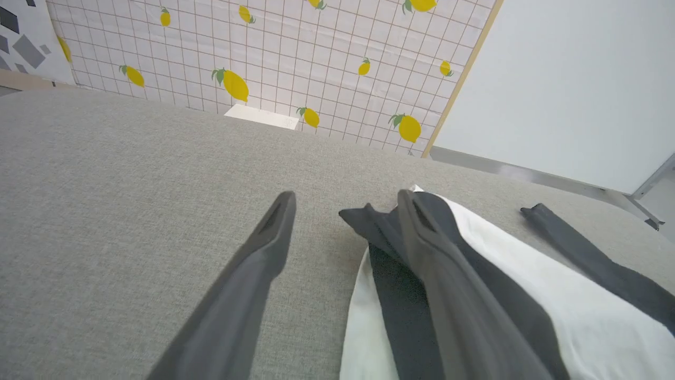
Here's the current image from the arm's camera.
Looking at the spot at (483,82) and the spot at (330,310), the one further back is the spot at (483,82).
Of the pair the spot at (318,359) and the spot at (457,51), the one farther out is the spot at (457,51).
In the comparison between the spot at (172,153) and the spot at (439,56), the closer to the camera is the spot at (172,153).
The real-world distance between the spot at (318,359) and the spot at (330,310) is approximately 3.1 cm.
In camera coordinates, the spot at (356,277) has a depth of 20.2 cm.
